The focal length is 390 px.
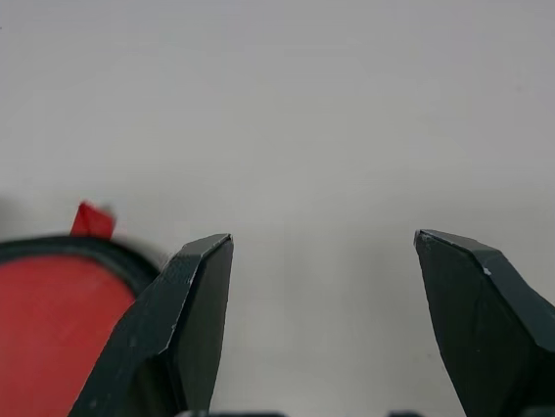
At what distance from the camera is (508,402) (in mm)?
64

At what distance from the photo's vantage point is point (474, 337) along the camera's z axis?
0.235 ft

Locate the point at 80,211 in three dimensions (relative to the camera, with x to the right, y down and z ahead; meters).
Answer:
(-0.107, 0.002, 0.210)

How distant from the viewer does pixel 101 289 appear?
0.180 metres

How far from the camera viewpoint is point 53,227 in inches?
8.31

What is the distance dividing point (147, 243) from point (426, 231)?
143 mm

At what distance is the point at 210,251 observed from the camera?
0.266ft

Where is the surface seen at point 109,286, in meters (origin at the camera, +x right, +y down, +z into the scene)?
(-0.079, 0.036, 0.180)

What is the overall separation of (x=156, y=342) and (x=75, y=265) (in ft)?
0.495

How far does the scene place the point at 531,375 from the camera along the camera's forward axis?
0.060m

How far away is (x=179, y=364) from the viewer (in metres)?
0.060

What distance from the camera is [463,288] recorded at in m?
0.076

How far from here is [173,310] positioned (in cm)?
6.4

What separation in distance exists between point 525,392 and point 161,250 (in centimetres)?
16.3

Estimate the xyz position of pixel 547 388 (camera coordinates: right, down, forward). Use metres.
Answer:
(0.042, 0.028, 0.060)
